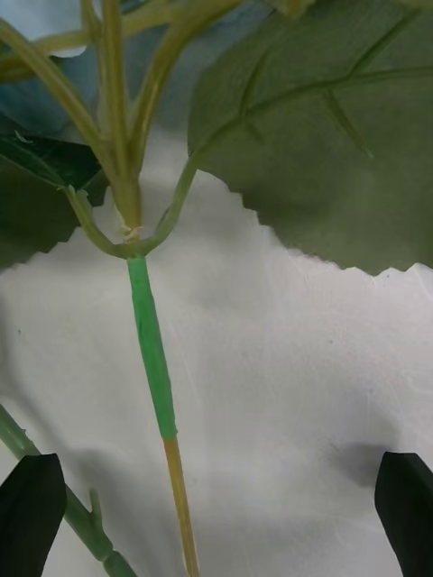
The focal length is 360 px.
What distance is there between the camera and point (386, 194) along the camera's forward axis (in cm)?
8.8

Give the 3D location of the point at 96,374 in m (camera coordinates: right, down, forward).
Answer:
(-0.035, 0.026, 0.107)

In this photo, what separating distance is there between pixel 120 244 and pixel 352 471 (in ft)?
0.308

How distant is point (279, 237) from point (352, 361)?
0.130ft

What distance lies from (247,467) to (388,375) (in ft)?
0.162

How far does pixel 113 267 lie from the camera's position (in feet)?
0.328

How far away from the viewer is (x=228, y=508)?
0.111 meters

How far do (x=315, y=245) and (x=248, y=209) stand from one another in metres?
0.020

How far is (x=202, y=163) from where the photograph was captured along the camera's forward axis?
0.299 ft

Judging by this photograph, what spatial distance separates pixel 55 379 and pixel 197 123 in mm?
85

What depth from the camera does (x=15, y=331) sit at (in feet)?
0.354

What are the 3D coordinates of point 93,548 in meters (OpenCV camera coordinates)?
(-0.039, 0.084, 0.114)

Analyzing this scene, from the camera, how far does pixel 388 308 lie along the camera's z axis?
9.3 centimetres

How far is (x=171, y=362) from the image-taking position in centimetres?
10.4

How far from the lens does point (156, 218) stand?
0.096 meters

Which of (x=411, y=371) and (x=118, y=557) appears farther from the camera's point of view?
(x=118, y=557)

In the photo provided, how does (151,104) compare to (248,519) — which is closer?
(151,104)

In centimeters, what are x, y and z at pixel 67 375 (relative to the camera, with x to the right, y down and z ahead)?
(-4.4, 2.6, 10.9)

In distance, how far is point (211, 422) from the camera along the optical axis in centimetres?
10.6

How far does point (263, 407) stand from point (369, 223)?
5.9cm
